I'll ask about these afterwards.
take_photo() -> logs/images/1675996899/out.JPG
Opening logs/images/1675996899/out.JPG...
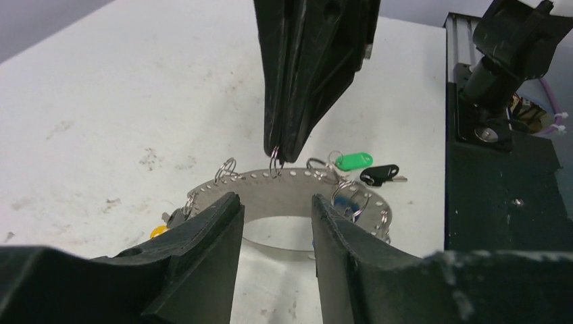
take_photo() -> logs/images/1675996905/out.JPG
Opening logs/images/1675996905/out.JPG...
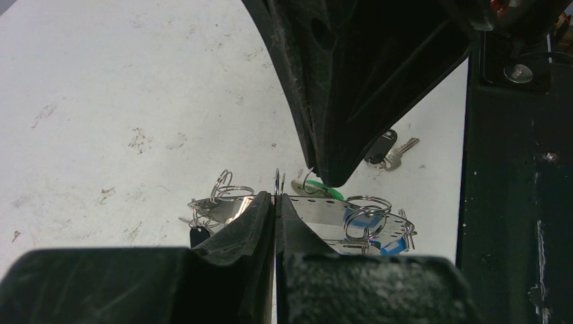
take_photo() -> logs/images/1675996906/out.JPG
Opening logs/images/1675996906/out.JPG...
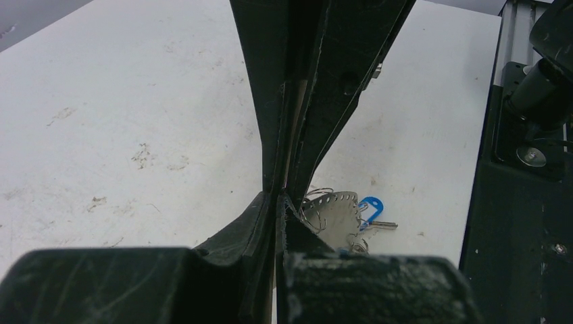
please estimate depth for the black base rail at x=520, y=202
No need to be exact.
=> About 12 inches from the camera.
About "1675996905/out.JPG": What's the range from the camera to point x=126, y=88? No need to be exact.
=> The camera is 15 inches from point x=126, y=88.
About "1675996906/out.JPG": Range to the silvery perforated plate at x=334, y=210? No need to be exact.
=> I'd estimate 7 inches.
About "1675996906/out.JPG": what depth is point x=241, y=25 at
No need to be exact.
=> About 4 inches.
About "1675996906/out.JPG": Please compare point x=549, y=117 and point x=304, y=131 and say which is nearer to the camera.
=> Point x=304, y=131 is in front.
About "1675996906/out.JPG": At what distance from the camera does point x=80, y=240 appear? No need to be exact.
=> Looks like 11 inches.
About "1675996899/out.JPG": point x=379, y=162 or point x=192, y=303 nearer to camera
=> Point x=192, y=303 is in front.
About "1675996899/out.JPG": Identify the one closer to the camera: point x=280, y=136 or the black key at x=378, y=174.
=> It's point x=280, y=136.
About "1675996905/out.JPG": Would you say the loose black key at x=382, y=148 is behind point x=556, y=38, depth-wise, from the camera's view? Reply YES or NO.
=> NO
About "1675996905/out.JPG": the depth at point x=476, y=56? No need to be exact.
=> It's about 14 inches away.
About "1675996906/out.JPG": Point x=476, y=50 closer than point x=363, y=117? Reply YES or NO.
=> NO
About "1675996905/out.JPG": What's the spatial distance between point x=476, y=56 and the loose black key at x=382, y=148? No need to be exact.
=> Looks like 7 inches.
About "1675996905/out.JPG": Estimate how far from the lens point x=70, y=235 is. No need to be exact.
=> 12 inches, roughly.
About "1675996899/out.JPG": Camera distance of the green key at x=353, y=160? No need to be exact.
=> 14 inches or so.
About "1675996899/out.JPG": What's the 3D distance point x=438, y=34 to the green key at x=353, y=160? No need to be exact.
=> About 16 inches apart.
